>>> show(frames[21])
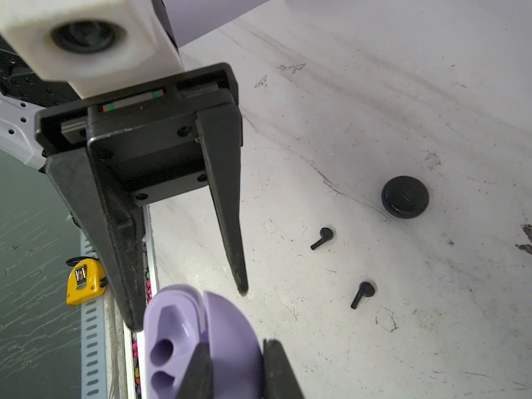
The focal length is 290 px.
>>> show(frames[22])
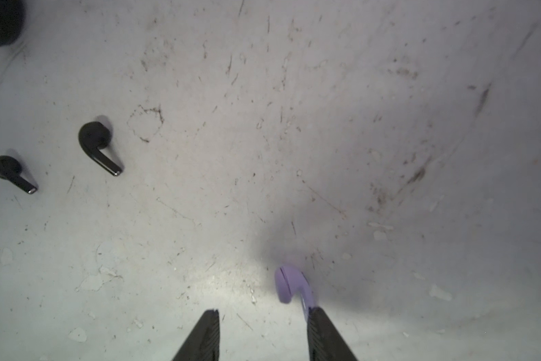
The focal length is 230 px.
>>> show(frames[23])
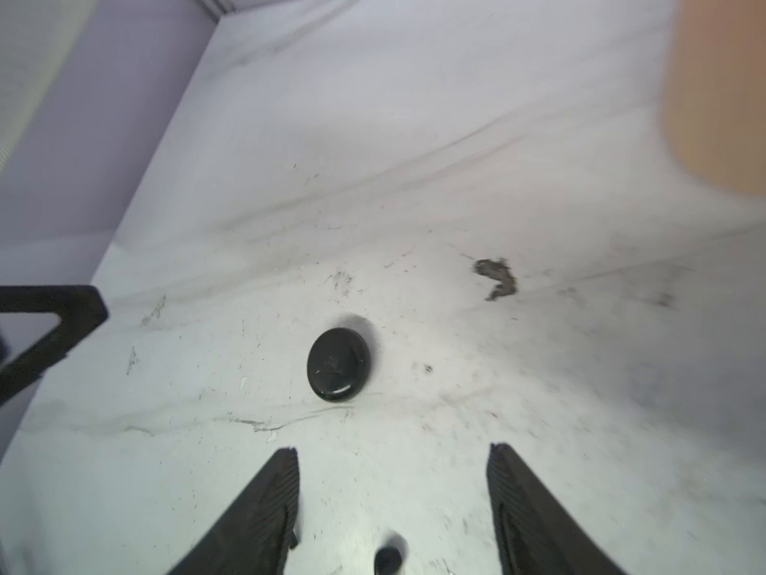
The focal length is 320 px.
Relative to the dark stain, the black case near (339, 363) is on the left in the image.
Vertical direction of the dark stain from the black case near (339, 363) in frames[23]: up
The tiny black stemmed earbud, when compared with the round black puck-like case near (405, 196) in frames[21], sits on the left.
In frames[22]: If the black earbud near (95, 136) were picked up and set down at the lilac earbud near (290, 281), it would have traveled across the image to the right.
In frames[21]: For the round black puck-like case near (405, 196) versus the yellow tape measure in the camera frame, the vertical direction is up.
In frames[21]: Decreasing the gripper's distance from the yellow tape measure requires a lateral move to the left.
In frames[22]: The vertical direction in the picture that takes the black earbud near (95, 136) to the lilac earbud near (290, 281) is down.
